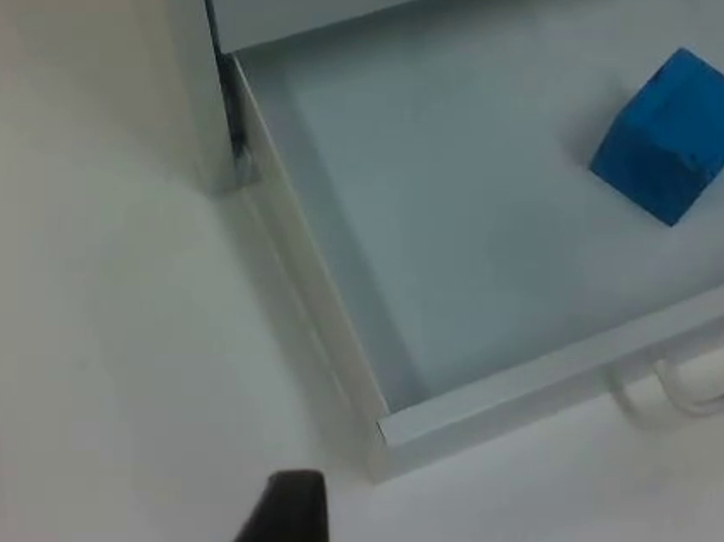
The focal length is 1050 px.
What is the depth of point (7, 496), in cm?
44.0
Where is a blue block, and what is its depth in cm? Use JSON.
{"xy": [671, 141], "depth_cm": 45.5}
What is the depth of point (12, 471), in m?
0.445
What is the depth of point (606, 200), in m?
0.501
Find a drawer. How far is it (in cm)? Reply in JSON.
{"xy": [476, 281], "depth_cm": 48.1}
